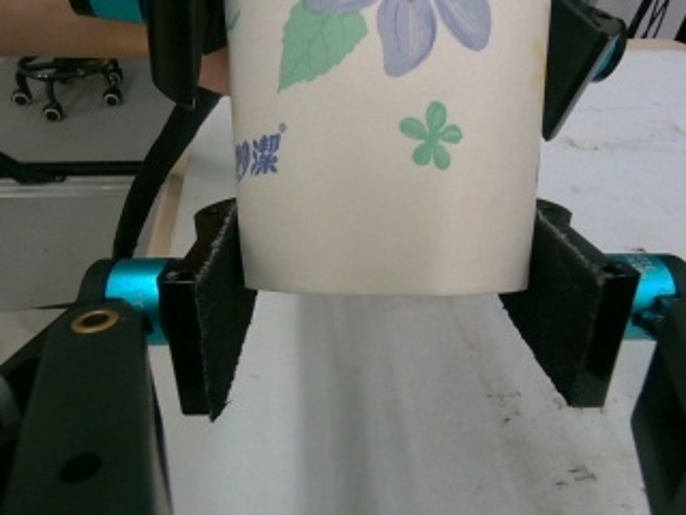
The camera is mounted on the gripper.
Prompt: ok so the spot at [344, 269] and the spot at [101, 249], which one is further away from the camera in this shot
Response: spot at [101, 249]

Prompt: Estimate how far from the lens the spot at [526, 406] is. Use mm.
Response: 188

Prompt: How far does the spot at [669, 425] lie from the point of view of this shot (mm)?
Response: 67

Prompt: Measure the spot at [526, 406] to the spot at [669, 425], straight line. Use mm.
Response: 130

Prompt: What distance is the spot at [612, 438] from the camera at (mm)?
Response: 179

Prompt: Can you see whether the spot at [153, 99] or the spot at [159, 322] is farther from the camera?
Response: spot at [153, 99]

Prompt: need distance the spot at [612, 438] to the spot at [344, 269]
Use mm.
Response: 165

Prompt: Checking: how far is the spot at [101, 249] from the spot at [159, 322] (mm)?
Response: 1297

